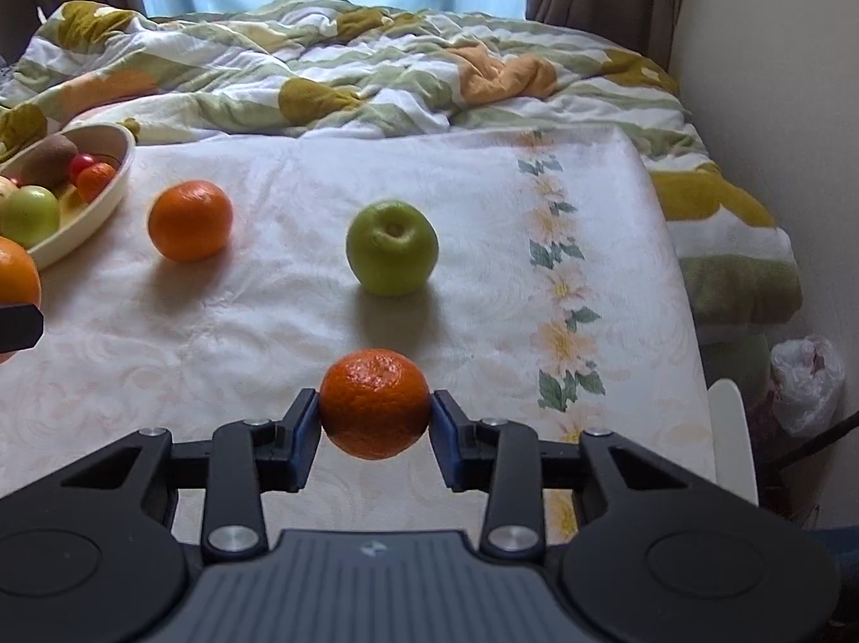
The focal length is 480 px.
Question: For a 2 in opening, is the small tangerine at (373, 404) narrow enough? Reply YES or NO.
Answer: YES

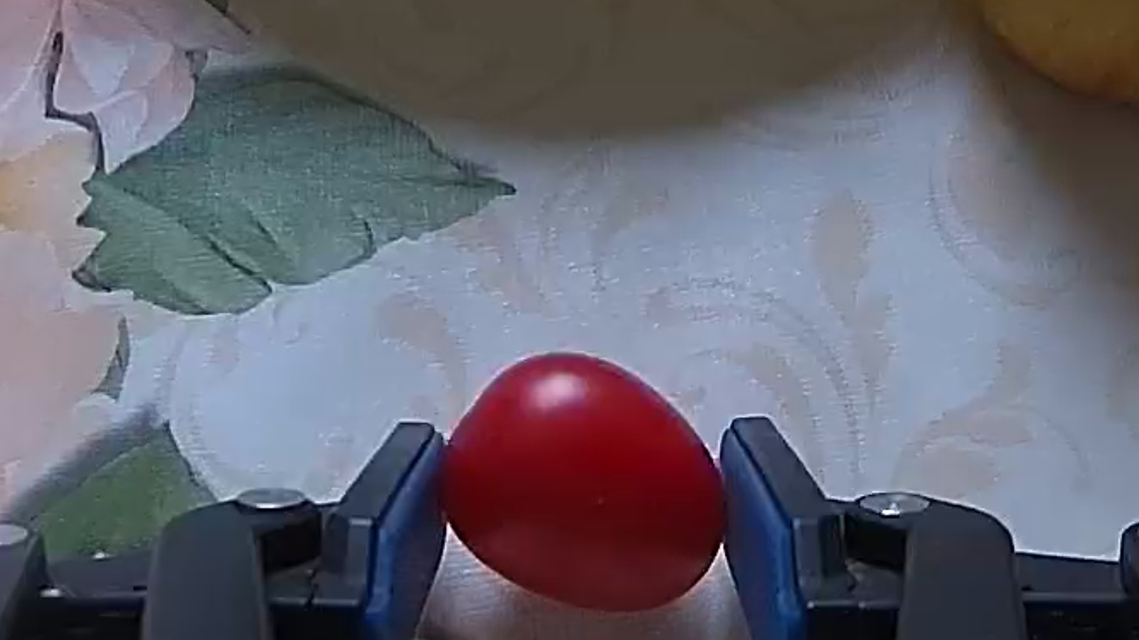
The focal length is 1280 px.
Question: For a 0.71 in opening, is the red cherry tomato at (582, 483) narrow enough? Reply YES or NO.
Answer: NO

